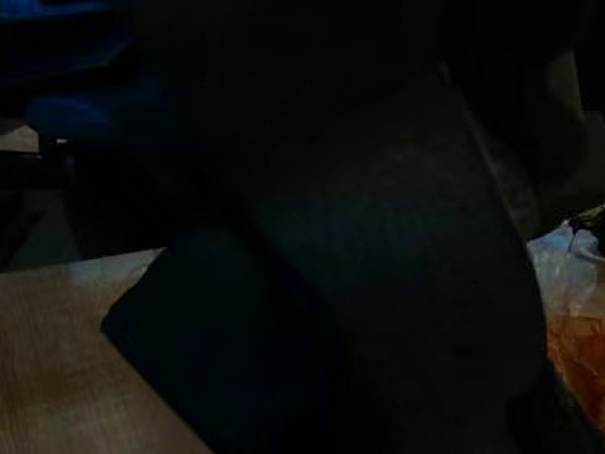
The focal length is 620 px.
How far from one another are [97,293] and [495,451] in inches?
14.68

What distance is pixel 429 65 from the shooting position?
2.42 inches

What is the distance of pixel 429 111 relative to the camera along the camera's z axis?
61 mm

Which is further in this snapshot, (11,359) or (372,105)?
(11,359)

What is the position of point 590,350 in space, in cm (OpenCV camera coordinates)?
(14.9, 6.4, 31.2)

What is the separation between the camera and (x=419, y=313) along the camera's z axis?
5.9 cm

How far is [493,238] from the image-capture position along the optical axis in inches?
2.35

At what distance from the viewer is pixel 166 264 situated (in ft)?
0.216

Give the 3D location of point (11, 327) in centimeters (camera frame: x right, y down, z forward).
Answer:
(-16.4, 5.7, 37.0)

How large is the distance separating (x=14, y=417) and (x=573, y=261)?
1.302 feet

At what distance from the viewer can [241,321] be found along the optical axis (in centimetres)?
6.3

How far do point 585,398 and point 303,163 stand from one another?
28.5 cm

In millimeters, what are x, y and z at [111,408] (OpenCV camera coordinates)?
(-98, 94, 330)

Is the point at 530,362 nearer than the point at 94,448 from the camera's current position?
Yes

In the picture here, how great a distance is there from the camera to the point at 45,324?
0.376m

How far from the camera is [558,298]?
44.6 cm

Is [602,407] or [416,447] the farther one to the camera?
[602,407]

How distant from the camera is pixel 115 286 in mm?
411

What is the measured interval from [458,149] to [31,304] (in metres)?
0.377
